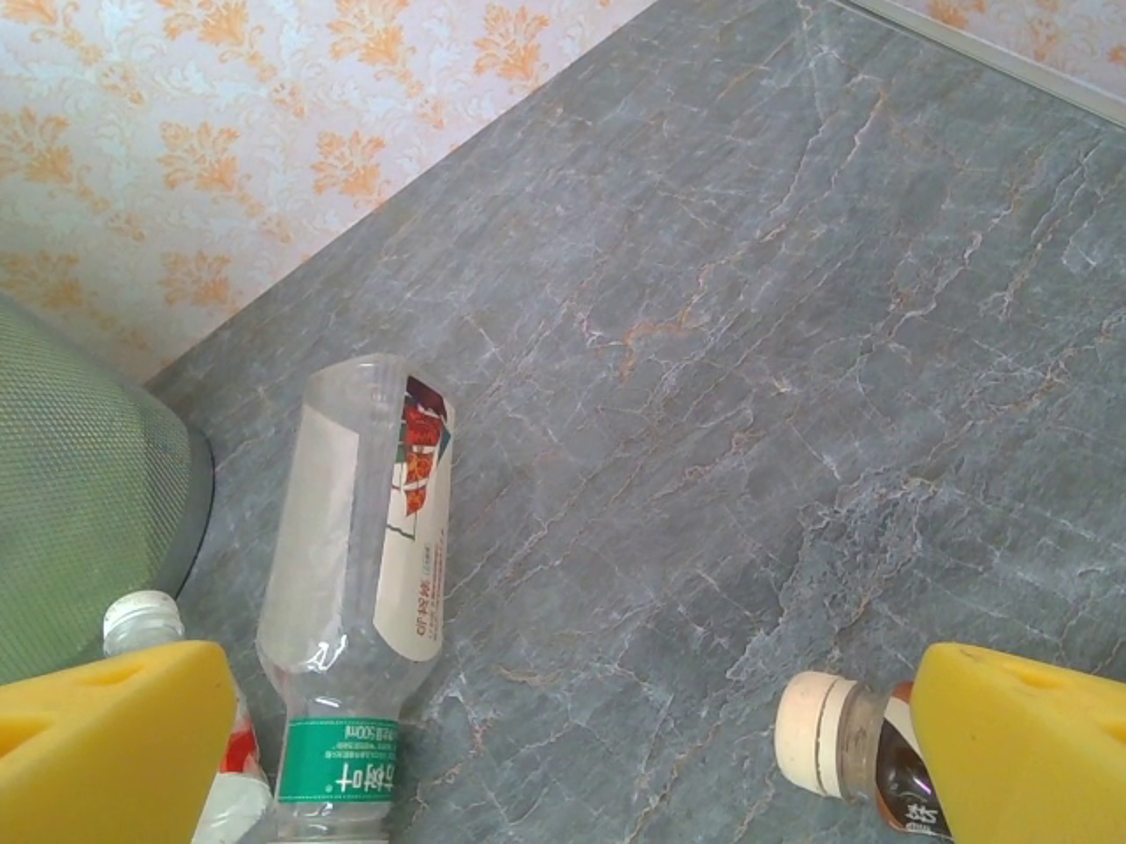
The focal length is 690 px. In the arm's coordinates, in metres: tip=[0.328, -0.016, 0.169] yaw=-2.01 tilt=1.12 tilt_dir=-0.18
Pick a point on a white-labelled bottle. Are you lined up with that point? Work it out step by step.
White-labelled bottle: pixel (143, 619)
Spot straight below the gripper: (793, 784)
Gap right in the image ~ -0.284 m
Gap up in the image ~ 0.081 m
Image right, in the arm's axes = (cos(yaw), sin(yaw)) = (cos(-2.01), sin(-2.01)) = (-0.425, -0.905)
Image up, in the arm's axes = (-sin(yaw), cos(yaw)) = (0.905, -0.425)
Move = gap right * image right + gap up * image up = -0.284 * (-0.425, -0.905) + 0.081 * (0.905, -0.425) = (0.194, 0.223) m
Target = tip + move = (0.328, -0.016) + (0.194, 0.223) = (0.522, 0.207) m
Length of the move = sqrt(0.194**2 + 0.223**2) = 0.296 m
Lined up (within 0.02 m)? 0.296 >= 0.02, so no
